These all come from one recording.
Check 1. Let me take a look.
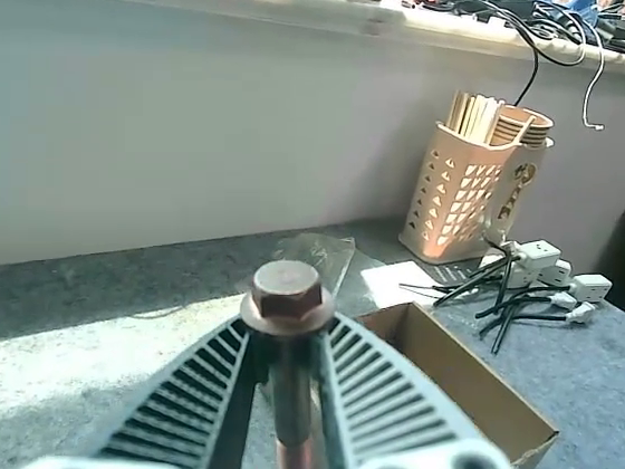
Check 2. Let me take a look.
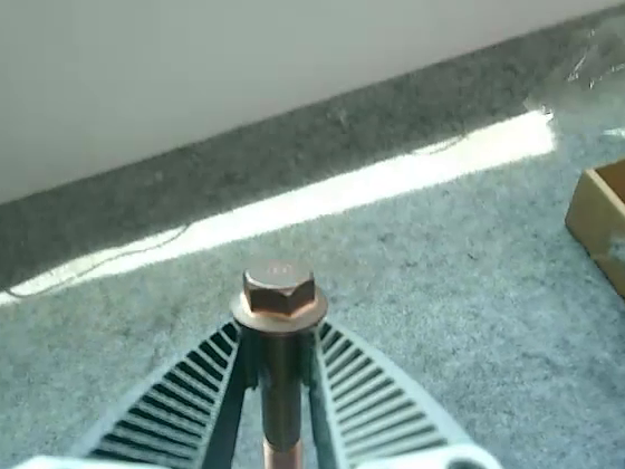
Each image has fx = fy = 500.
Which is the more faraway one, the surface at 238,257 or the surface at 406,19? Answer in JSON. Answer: {"value": "surface at 406,19"}
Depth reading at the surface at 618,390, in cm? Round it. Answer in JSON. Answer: {"value_cm": 29}
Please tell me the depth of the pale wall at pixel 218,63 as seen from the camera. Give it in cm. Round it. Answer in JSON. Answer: {"value_cm": 43}
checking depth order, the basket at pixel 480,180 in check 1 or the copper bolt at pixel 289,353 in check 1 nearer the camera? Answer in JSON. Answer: {"value": "copper bolt"}
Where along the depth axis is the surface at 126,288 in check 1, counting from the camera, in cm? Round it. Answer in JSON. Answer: {"value_cm": 46}
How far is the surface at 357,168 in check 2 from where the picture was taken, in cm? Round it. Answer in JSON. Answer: {"value_cm": 43}
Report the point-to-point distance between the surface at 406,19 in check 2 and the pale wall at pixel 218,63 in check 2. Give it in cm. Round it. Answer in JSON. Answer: {"value_cm": 17}
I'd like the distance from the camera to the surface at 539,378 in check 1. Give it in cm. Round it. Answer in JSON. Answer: {"value_cm": 48}
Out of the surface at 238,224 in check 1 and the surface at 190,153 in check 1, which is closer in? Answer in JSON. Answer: {"value": "surface at 190,153 in check 1"}
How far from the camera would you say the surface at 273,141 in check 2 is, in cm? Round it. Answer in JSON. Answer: {"value_cm": 46}
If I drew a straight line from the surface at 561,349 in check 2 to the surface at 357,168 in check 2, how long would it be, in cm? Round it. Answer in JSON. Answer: {"value_cm": 21}
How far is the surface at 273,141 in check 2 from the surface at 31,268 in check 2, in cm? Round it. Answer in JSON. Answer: {"value_cm": 24}
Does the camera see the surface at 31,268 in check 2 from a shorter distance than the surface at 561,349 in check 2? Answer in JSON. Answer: {"value": false}
